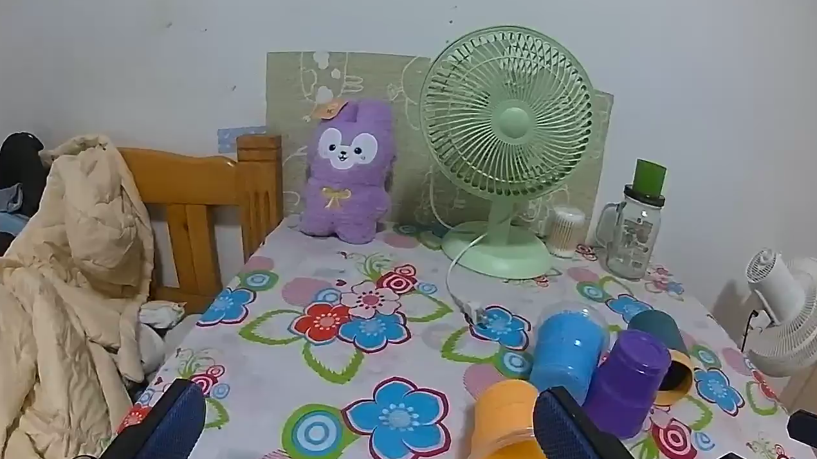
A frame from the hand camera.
quick check: the purple plush toy or the beige jacket closer to cam?

the beige jacket

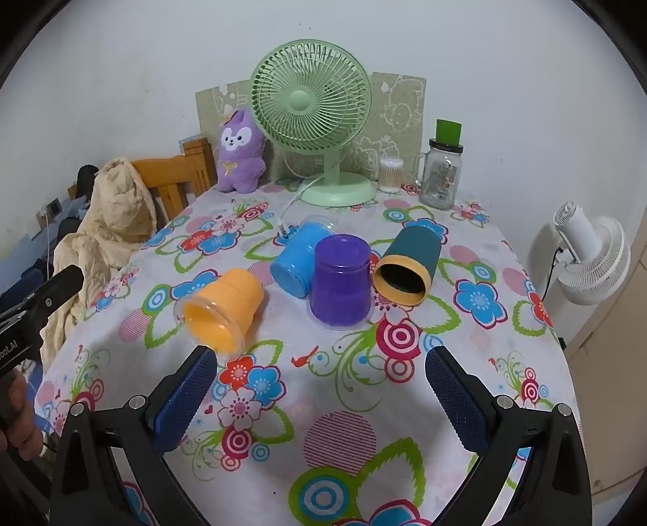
quick check: the small container at (441, 172) or the blue cup at (293, 269) closer to cam?

the blue cup

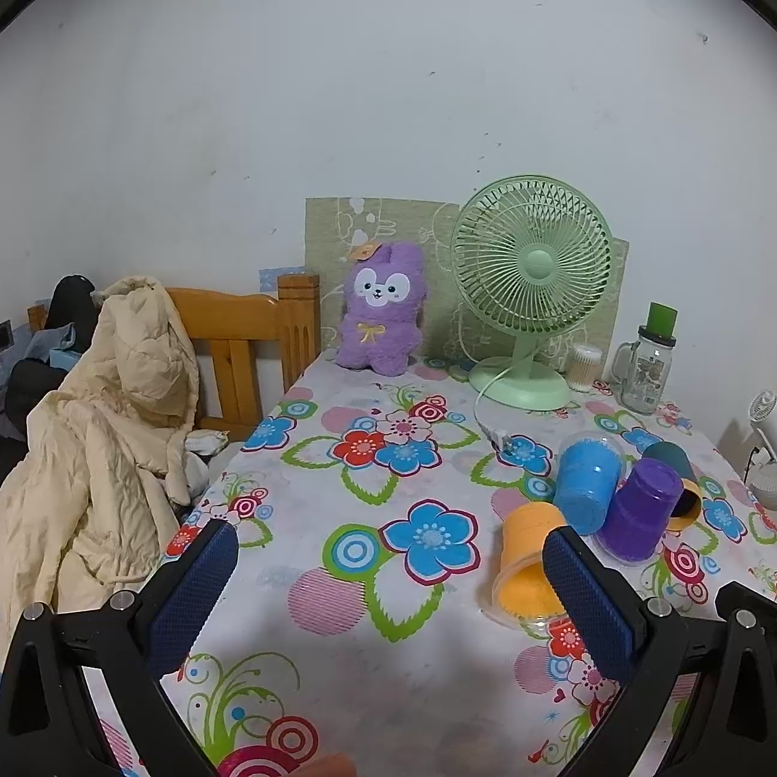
quick check: the beige jacket or the purple plush toy closer to cam?

the beige jacket

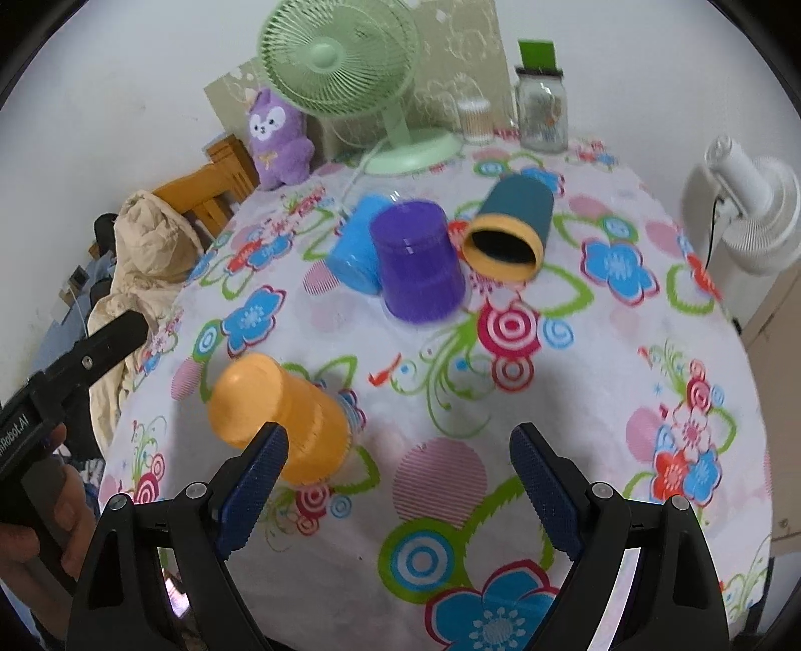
quick check: the small container at (474, 111) or the blue cup at (351, 261) closer to cam?

the blue cup

